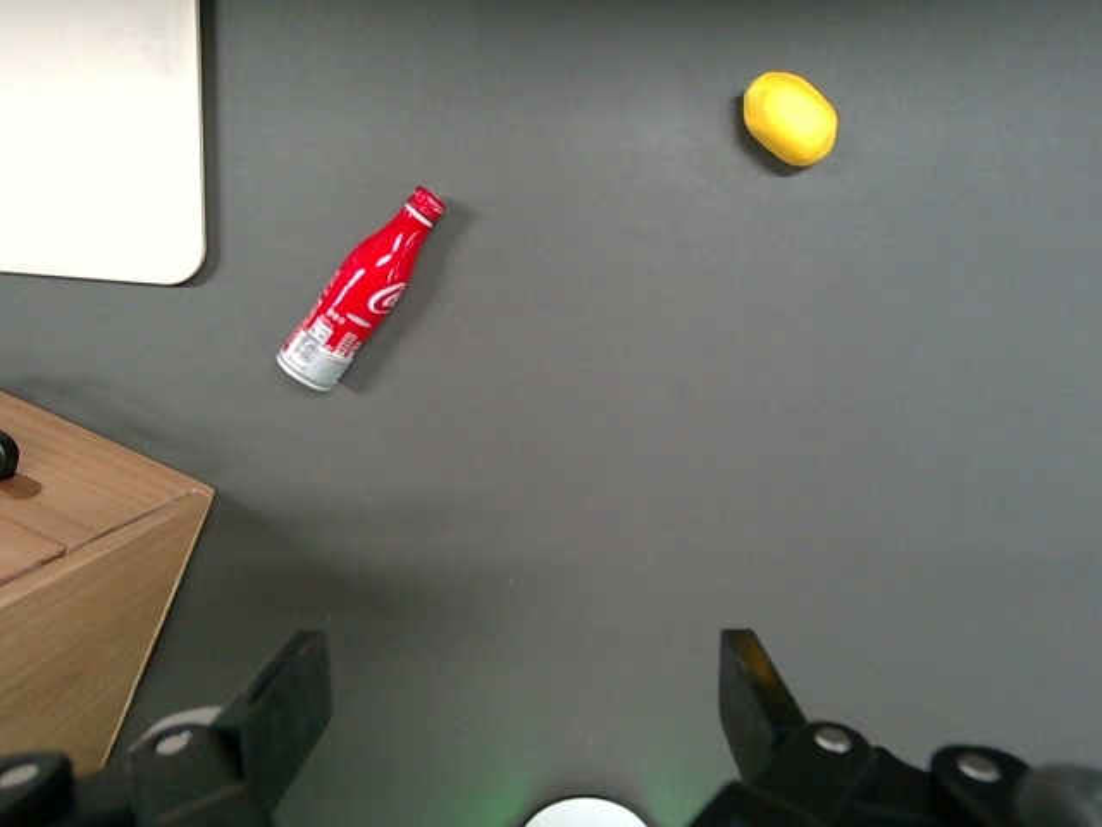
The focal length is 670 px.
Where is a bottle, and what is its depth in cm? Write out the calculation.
Location: (365, 288)
Edge pixels: (299, 380), (433, 194)
Apparent span = sqrt((433 - 299)^2 + (380 - 194)^2) = 229 px
Real span: about 18.6 cm
Distance from the camera = focal length * real span / apparent span = 670 * 18.6 / 229 = 54.4 cm
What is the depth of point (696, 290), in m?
0.574
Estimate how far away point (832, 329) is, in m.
0.579
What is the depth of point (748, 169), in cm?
55.5
